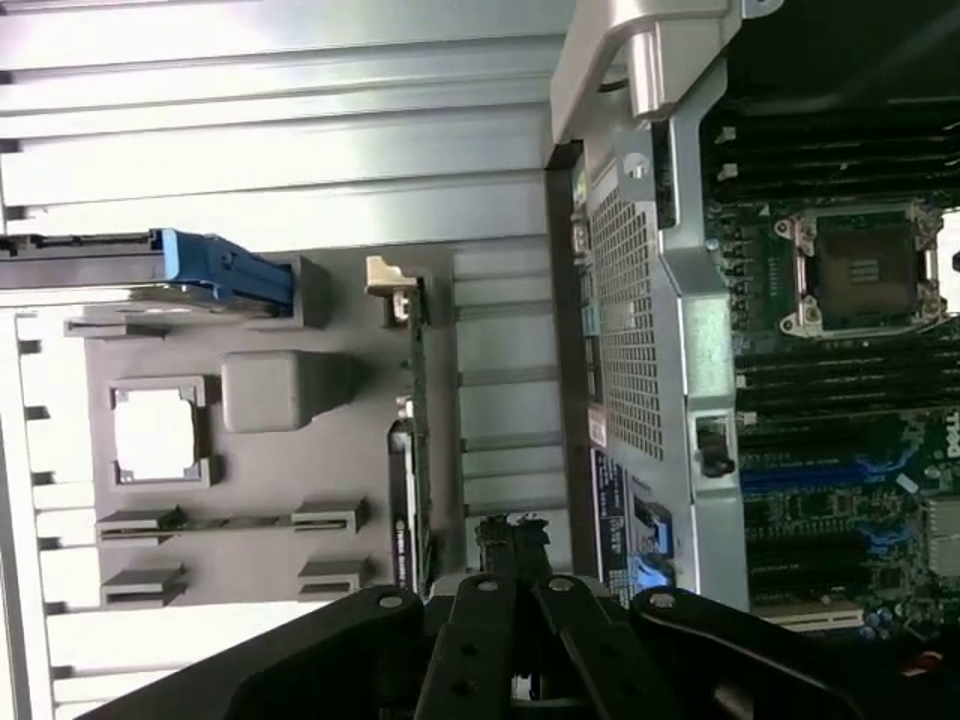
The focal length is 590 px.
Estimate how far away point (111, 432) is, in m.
0.343
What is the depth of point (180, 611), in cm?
35.9
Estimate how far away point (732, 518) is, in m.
0.191
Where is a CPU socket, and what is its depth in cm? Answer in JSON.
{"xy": [864, 263], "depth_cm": 33.8}
